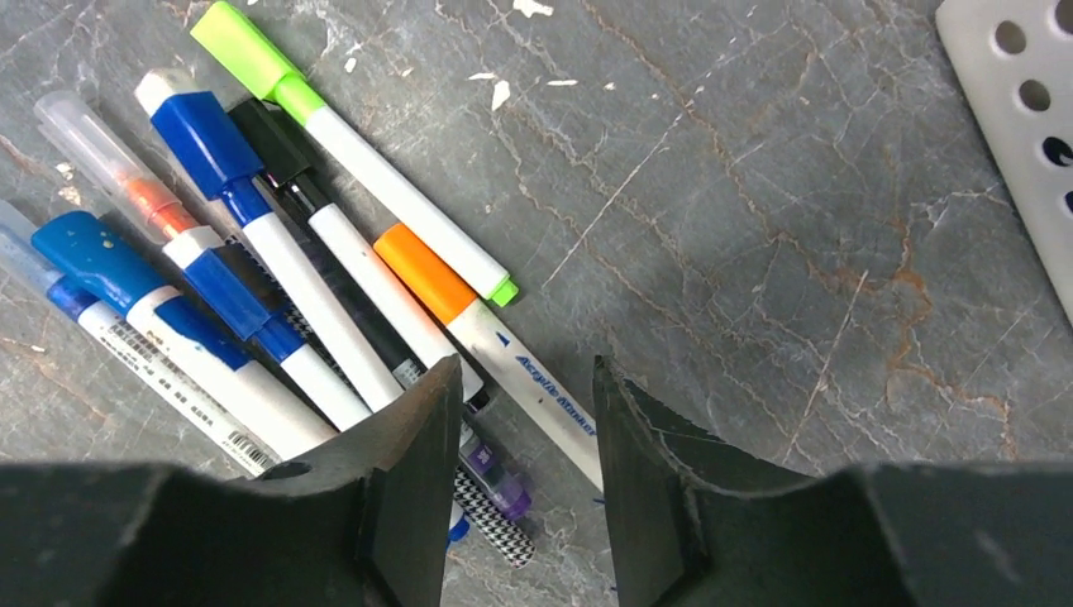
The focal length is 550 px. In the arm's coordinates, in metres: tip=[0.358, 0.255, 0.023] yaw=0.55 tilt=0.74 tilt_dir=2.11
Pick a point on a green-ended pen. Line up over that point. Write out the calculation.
Green-ended pen: pixel (225, 32)
Where the gripper would land: (528, 362)
Gap right in the image ~ -0.076 m
Gap up in the image ~ 0.086 m
Image right, in the arm's axes = (cos(yaw), sin(yaw)) = (cos(0.55), sin(0.55)) = (0.853, 0.523)
Image up, in the arm's axes = (-sin(yaw), cos(yaw)) = (-0.523, 0.853)
Move = gap right * image right + gap up * image up = -0.076 * (0.853, 0.523) + 0.086 * (-0.523, 0.853) = (-0.110, 0.034) m
New position = tip + move = (0.358, 0.255) + (-0.110, 0.034) = (0.248, 0.289) m
Length of the move = sqrt((-0.110)**2 + 0.034**2) = 0.115 m
Already lined up (within 0.02 m)? 0.115 >= 0.02, so no
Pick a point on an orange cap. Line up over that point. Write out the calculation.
Orange cap: pixel (440, 290)
Where the gripper would land: (528, 362)
Gap right in the image ~ -0.024 m
Gap up in the image ~ 0.020 m
Image right, in the arm's axes = (cos(yaw), sin(yaw)) = (cos(0.55), sin(0.55)) = (0.853, 0.523)
Image up, in the arm's axes = (-sin(yaw), cos(yaw)) = (-0.523, 0.853)
Move = gap right * image right + gap up * image up = -0.024 * (0.853, 0.523) + 0.020 * (-0.523, 0.853) = (-0.031, 0.005) m
New position = tip + move = (0.358, 0.255) + (-0.031, 0.005) = (0.327, 0.260) m
Length of the move = sqrt((-0.031)**2 + 0.005**2) = 0.031 m
Already lined up (within 0.02 m)? 0.031 >= 0.02, so no
